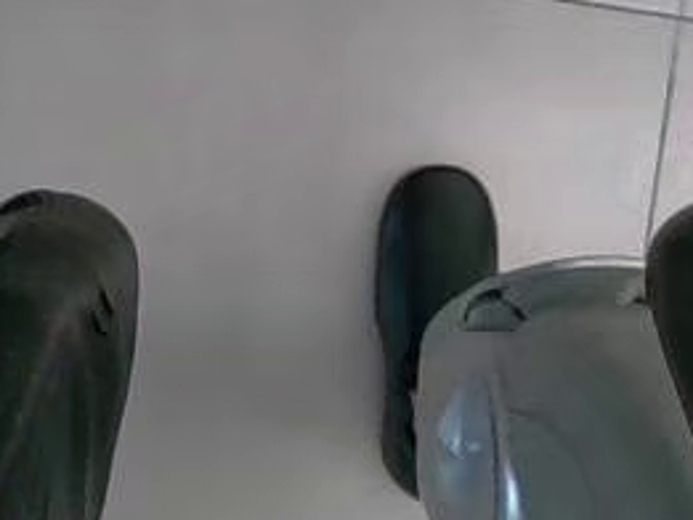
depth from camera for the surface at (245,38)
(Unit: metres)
approximately 0.634m

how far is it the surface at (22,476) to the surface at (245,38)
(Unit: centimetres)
approximately 58.8cm

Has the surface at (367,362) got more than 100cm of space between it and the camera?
no

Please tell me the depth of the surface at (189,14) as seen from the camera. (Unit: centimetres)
approximately 63.2cm

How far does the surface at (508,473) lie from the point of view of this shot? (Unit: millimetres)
approximately 274mm

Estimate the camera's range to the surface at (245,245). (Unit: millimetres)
approximately 640mm

